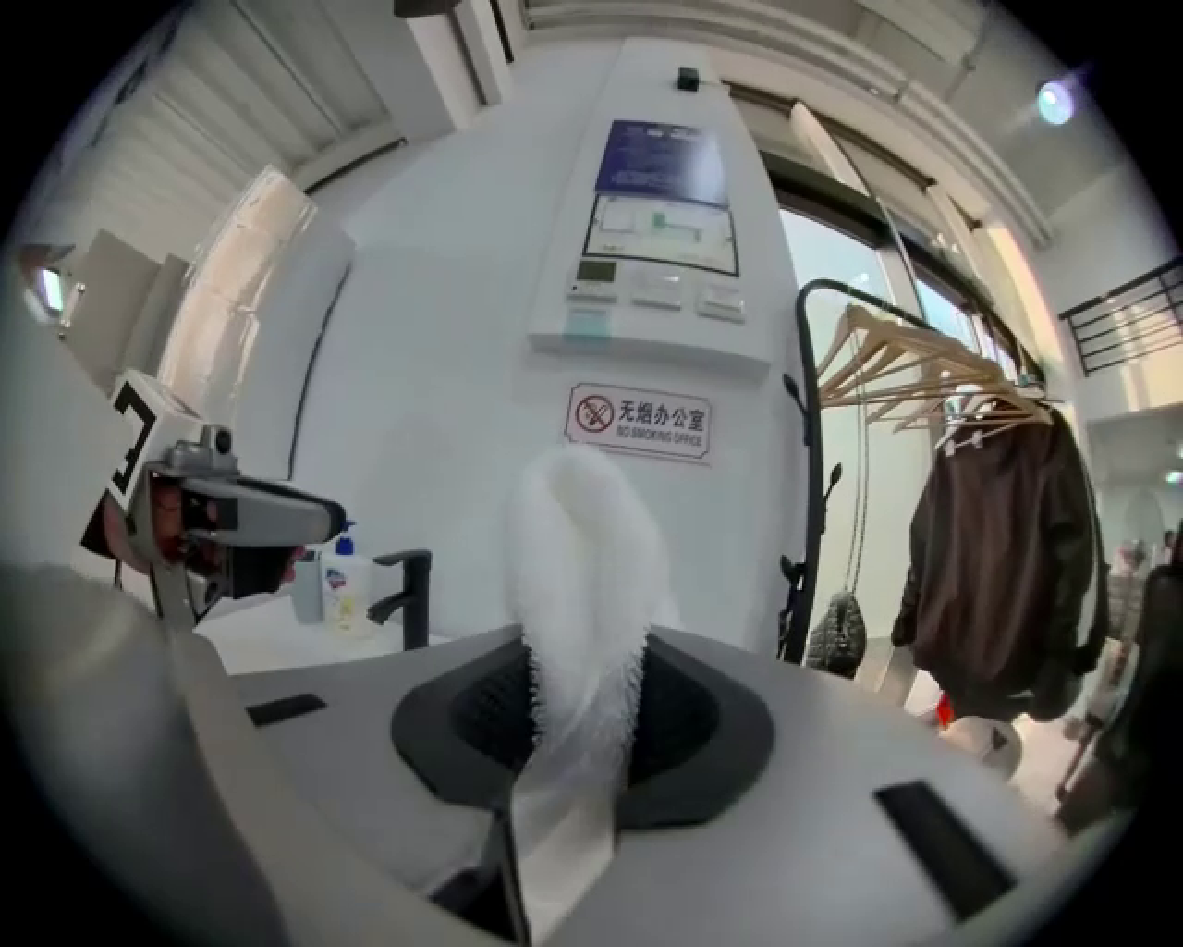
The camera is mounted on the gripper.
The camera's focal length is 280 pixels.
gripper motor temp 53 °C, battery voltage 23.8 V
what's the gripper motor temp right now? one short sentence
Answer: The gripper motor is at 53 °C.
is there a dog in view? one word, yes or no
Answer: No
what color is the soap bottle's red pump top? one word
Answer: Blue
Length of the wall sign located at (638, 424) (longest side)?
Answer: Probably 248 mm.
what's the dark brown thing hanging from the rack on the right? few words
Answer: a jacket
